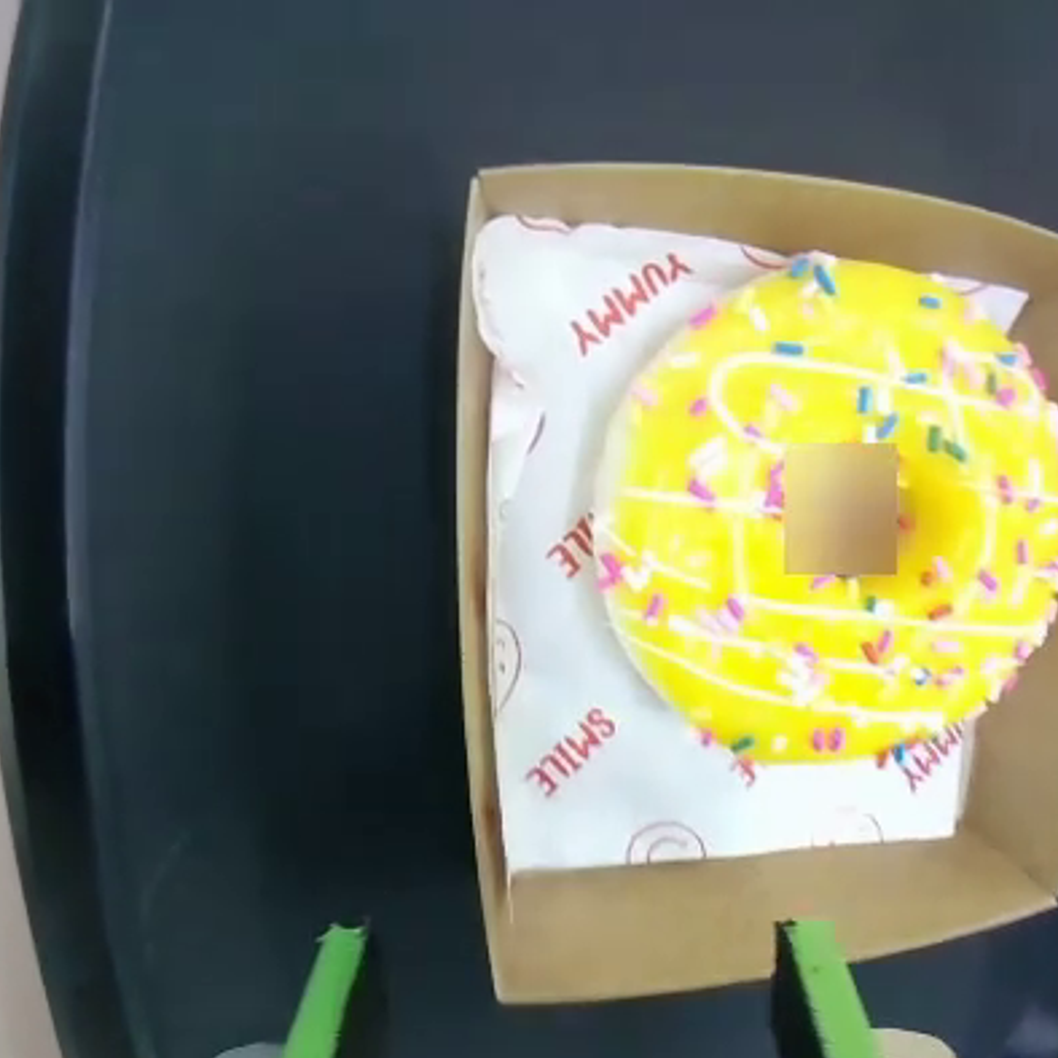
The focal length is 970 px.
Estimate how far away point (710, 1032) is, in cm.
23.2
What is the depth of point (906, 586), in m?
0.171
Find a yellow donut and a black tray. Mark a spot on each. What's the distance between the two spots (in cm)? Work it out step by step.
Yellow donut: pixel (788, 667), depth ~ 16.9 cm
Black tray: pixel (232, 173), depth ~ 15.6 cm
Offset across the image ~ 13.9 cm
Depth offset = 16.9 - 15.6 = 1.3 cm
Total distance = sqrt(offset across the image**2 + depth offset**2) = sqrt(13.9**2 + 1.3**2) = 14.0 cm
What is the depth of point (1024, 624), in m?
0.175
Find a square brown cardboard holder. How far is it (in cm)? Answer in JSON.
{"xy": [632, 930], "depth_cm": 19.3}
